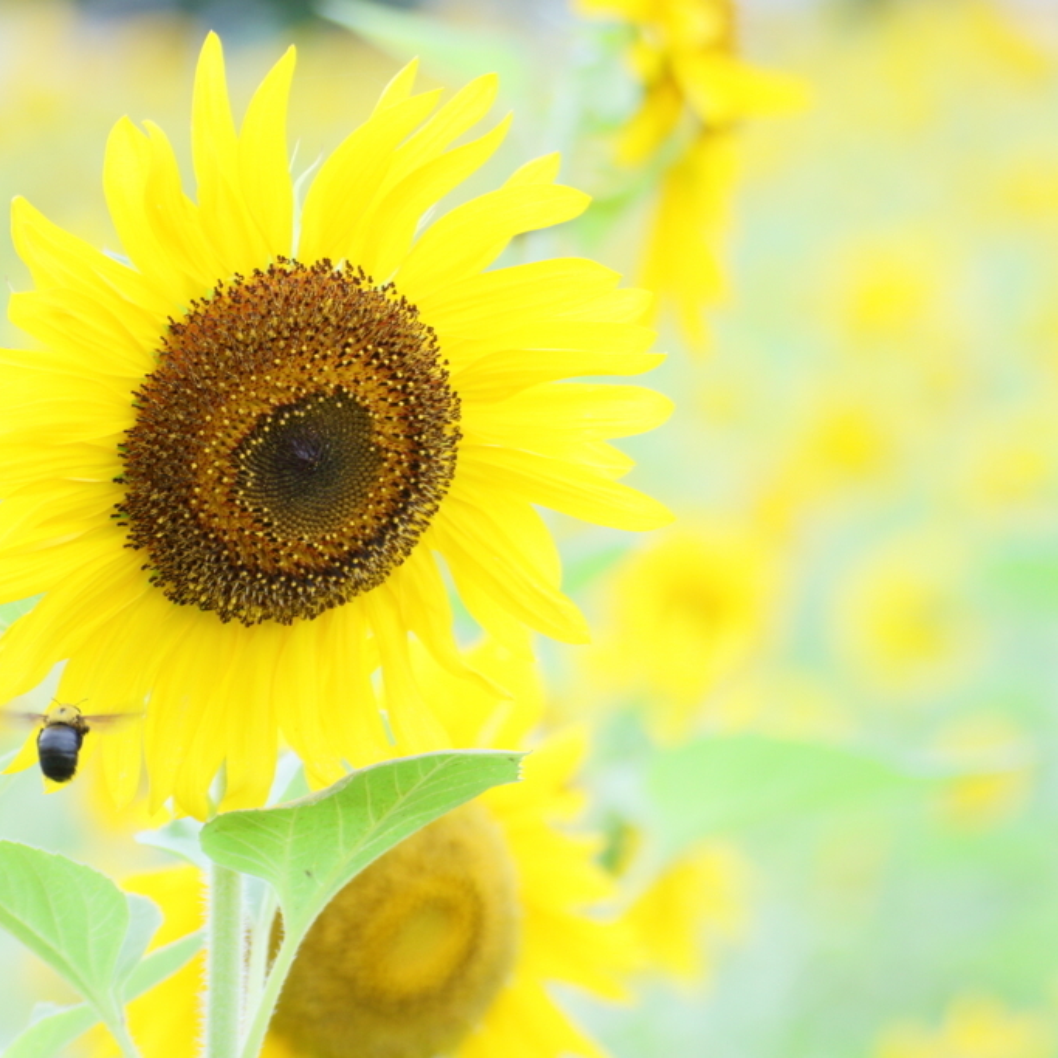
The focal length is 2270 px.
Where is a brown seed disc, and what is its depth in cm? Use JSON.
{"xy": [288, 443], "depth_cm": 64.9}
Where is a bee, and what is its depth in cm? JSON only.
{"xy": [62, 738], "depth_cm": 59.7}
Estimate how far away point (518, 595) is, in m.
0.63
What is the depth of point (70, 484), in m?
0.61
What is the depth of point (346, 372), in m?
0.65
